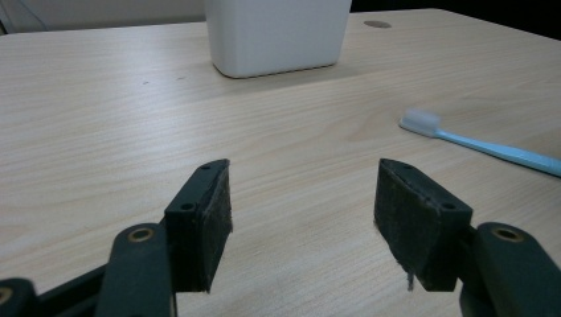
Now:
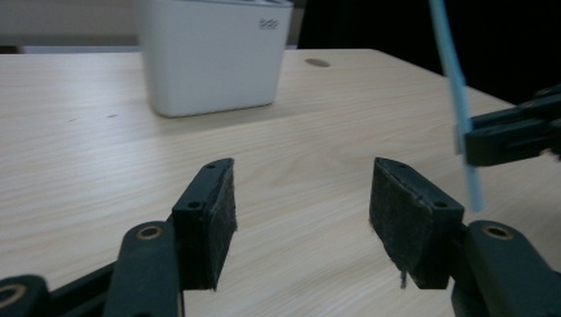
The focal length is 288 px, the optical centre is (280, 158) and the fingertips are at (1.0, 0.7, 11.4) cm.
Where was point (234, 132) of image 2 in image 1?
[301, 91]
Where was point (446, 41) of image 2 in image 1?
out of view
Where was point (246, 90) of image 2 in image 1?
[311, 49]
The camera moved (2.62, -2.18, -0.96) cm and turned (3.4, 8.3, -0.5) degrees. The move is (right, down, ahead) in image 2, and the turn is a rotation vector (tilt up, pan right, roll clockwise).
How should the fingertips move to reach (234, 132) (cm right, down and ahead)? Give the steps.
Match in image 1: (301, 91)
Lens distortion: small
With the camera's turn undone = (301, 91) rotated by (-3.4, -8.3, 0.5) degrees = (260, 109)
Disparity in x = 260 − 234 = 26 px
Pixels from centre = 260 − 280 = -20 px
Depth = (focal length × move right − pixels from centre × move ahead) / disparity = (288 × 2.62 − (-20) × (-0.96)) / 26 = (754.56 − 19.2) / 26 = 735.36 / 26 = 28.3 cm
Right of the camera = (x − centre x) × depth / focal length = (234 − 280) × 28.3 / 288 = -4.5 cm
Down from the camera = (y − centre y) × depth / focal length = (132 − 158) × 28.3 / 288 = -2.6 cm
From the fingertips = (right, down, depth) − fingertips = (-4.5, -2.6, 28.3) − (1.0, 0.7, 11.4) = (-5.5, -3.3, 16.9) cm
Between the fingers? no
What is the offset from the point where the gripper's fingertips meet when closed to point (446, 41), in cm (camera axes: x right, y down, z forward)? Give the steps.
Match in image 1: out of view, so can't triangulate
Depth ≈ 16.6 cm
Right of the camera = (x − centre x) × depth / focal length = (446 − 280) × 16.6 / 288 = 9.6 cm
Down from the camera = (y − centre y) × depth / focal length = (41 − 158) × 16.6 / 288 = -6.7 cm
From the fingertips = (right, down, depth) − fingertips = (9.6, -6.7, 16.6) − (1.0, 0.7, 11.4) = (8.6, -7.4, 5.2) cm
Between the fingers? no
